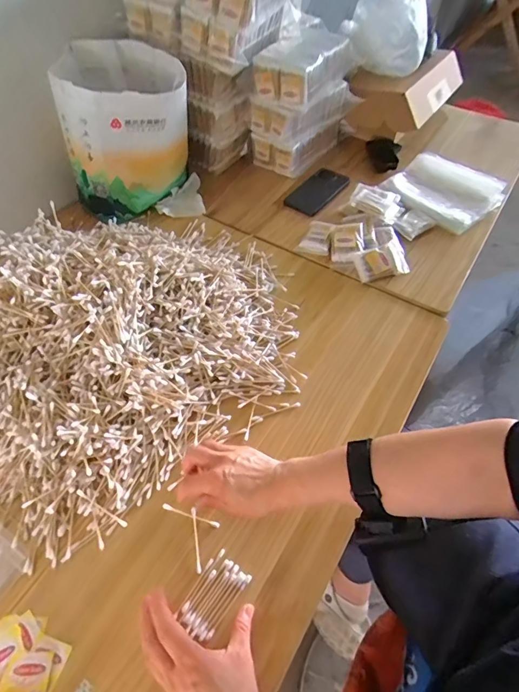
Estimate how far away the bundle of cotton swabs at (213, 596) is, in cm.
45.5
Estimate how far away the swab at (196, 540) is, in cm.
48.9
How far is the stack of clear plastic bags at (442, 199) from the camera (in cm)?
89.4
